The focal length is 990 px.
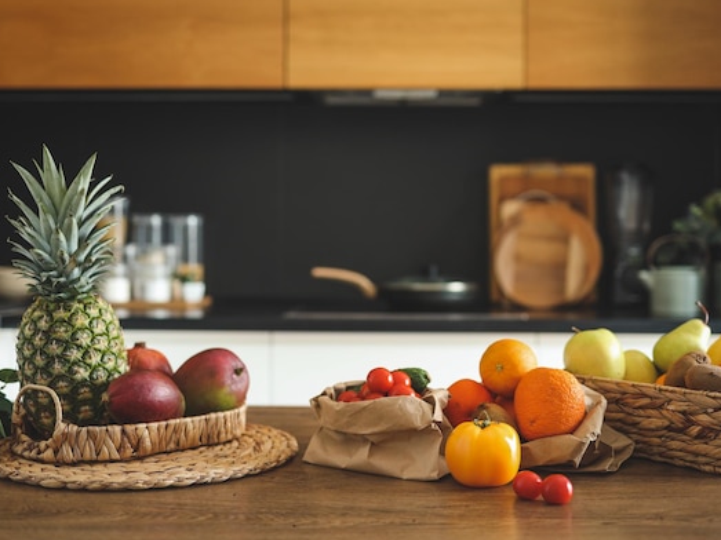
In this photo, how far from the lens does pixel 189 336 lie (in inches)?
117

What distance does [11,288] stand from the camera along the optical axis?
3.42 m

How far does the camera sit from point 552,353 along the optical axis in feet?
9.65

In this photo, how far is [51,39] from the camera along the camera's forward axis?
10.9 feet

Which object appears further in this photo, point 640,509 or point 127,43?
point 127,43

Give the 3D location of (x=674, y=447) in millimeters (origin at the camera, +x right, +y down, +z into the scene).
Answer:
(441, 249, 1383)

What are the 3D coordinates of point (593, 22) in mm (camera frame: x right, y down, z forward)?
(777, -825, 3288)

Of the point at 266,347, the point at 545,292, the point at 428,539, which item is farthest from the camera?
the point at 545,292

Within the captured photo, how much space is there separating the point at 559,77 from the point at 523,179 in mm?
469

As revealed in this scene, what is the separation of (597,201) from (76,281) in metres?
2.60

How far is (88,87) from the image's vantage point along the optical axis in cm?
333

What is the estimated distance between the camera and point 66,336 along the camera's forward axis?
1415mm

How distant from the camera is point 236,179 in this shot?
372 centimetres

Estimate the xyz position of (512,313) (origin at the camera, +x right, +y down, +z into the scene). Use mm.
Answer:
(494, 142, 3216)

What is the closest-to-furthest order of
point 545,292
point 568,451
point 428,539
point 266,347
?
point 428,539 → point 568,451 → point 266,347 → point 545,292

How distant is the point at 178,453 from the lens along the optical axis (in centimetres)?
141

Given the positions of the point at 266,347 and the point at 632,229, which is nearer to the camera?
the point at 266,347

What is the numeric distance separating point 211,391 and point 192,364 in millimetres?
53

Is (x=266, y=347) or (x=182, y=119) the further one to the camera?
(x=182, y=119)

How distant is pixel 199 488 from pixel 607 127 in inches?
109

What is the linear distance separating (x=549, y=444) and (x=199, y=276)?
230 cm

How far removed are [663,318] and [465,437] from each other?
190 cm

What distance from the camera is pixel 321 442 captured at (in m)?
1.43
